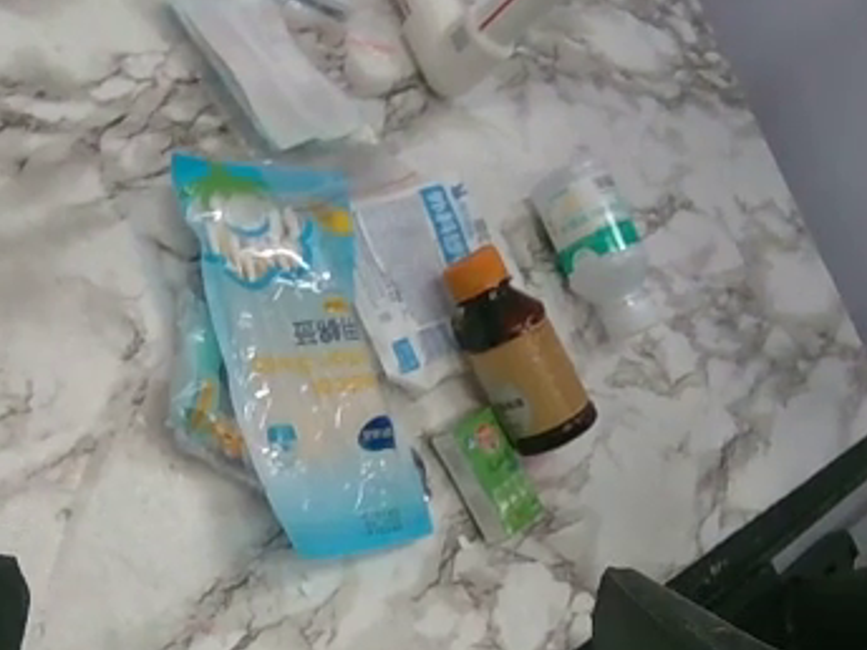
**Which would survive longer if the image were gradually cropped from the right: the blue packet at (x=346, y=495) or the white bottle at (x=580, y=207)?
1: the white bottle
2: the blue packet**
2

**Drawing a vertical line through the white bottle at (x=580, y=207), how many of the blue packet at (x=346, y=495) and the white bottle at (x=580, y=207) lie strictly to its right in the picture: none or one?
1: one
2: none**
2

